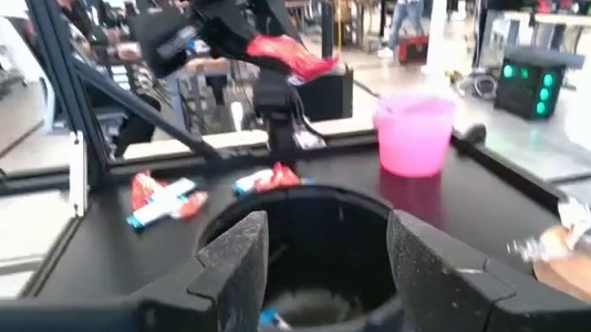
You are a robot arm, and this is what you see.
From where the camera sits, does point 364,311 lie nearer than point 408,53? Answer: Yep.
Would you say the bucket near 312,239 or point 517,158 is farther from the camera? Answer: point 517,158
Give the depth of point 504,122 relative to the camera. (Unit: centimetres) Digits only. Answer: 317
Now find how far the bucket near 312,239 is from point 517,124. (Unit: centimetres) Digits only. Answer: 335
Is point 462,194 nearer to the point the photo was taken from than point 517,124? Answer: Yep.
